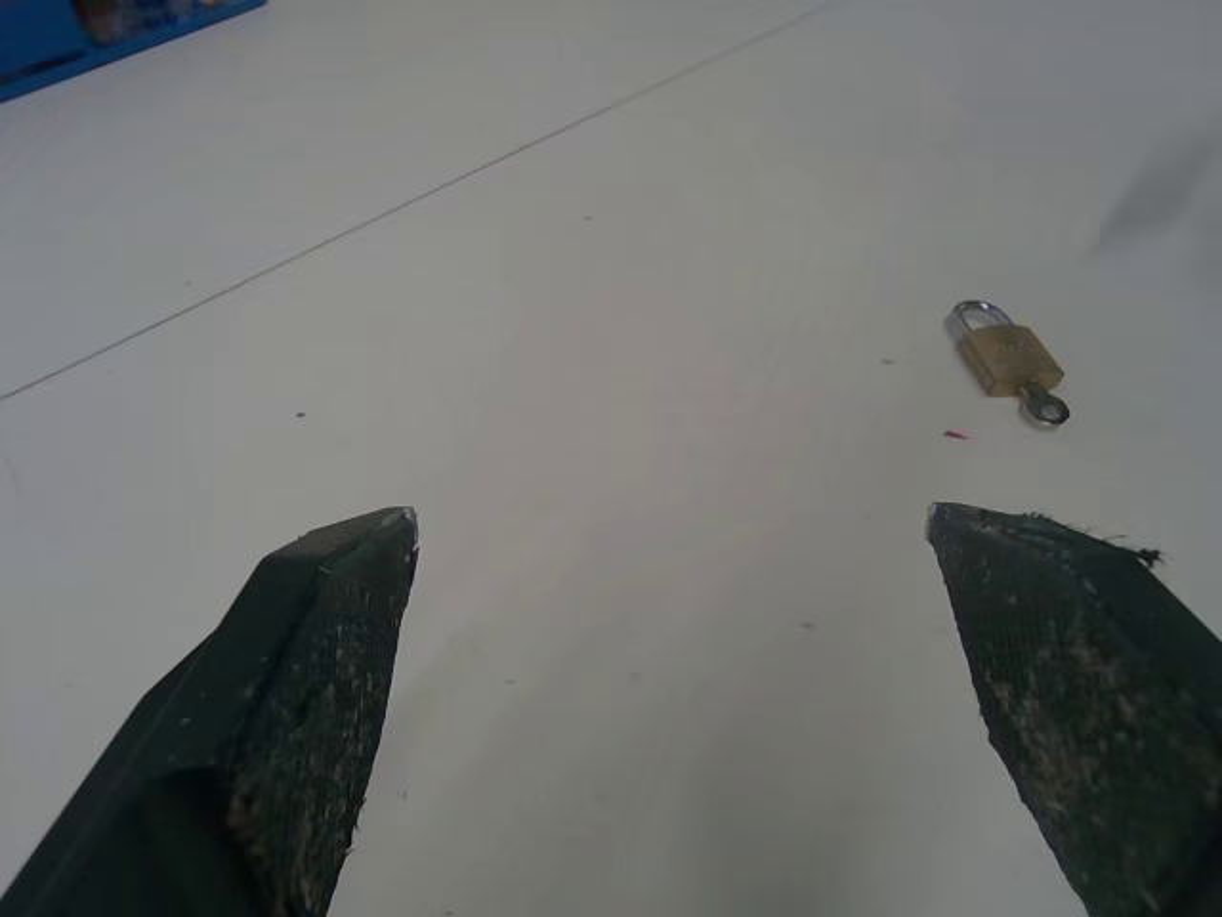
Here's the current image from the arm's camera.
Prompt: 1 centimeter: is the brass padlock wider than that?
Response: Yes

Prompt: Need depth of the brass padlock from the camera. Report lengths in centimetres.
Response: 23.4

